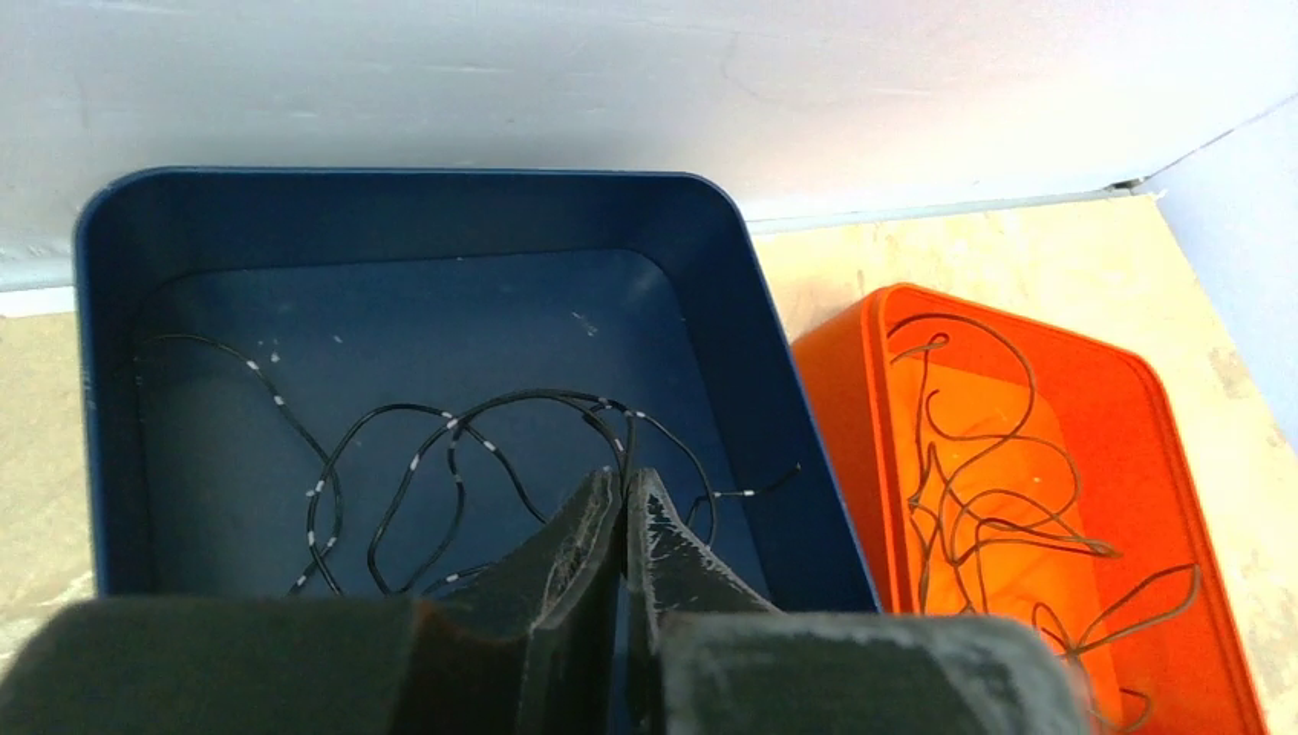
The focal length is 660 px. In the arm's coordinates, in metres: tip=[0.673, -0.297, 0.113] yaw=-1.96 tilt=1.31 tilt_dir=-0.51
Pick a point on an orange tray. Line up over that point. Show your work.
Orange tray: at (1101, 412)
Where the gripper would land: (528, 549)
Error right in the image ≈ 0.290 m
Error up in the image ≈ 0.090 m
Image right, in the arm's axes = (cos(yaw), sin(yaw)) = (cos(-1.96), sin(-1.96)) = (-0.379, -0.925)
Image up, in the arm's axes = (-sin(yaw), cos(yaw)) = (0.925, -0.379)
Move = error right · image right + error up · image up = 0.290 · (-0.379, -0.925) + 0.090 · (0.925, -0.379) = (-0.027, -0.302) m
Goal = tip + move = (0.673, -0.297) + (-0.027, -0.302) = (0.646, -0.599) m
Distance to move = √((-0.027)² + (-0.302)²) = 0.303 m
Lined up to begin with (within 0.02 m)? 0.303 ≥ 0.02, so no
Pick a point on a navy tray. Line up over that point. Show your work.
Navy tray: at (426, 287)
Where the gripper would land: (528, 549)
Error right in the image ≈ -0.046 m
Error up in the image ≈ 0.086 m
Image right, in the arm's axes = (cos(yaw), sin(yaw)) = (cos(-1.96), sin(-1.96)) = (-0.379, -0.925)
Image up, in the arm's axes = (-sin(yaw), cos(yaw)) = (0.925, -0.379)
Move = error right · image right + error up · image up = -0.046 · (-0.379, -0.925) + 0.086 · (0.925, -0.379) = (0.097, 0.010) m
Goal = tip + move = (0.673, -0.297) + (0.097, 0.010) = (0.770, -0.287) m
Distance to move = √(0.097² + 0.010²) = 0.098 m
Lined up to begin with (within 0.02 m)? 0.098 ≥ 0.02, so no
